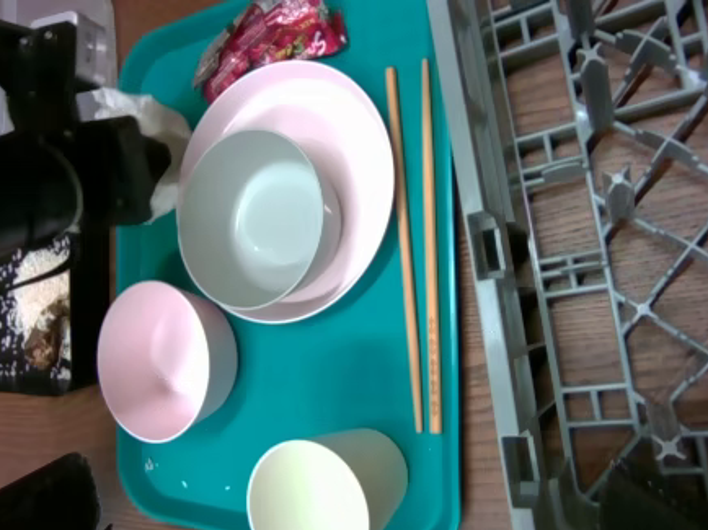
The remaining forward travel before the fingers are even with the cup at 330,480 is 6 inches.
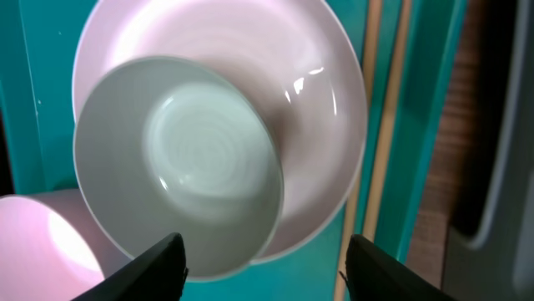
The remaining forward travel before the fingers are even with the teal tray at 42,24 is 6 inches.
